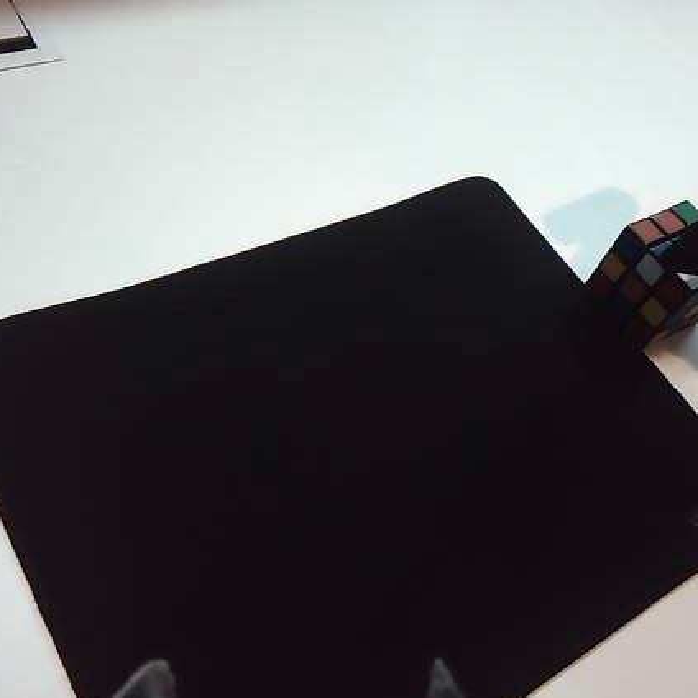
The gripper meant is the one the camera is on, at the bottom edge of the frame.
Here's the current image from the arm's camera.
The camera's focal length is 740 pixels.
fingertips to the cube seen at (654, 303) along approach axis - 35.9 centimeters
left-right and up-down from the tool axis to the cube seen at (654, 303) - Right: 17.7 centimeters and down: 9.0 centimeters
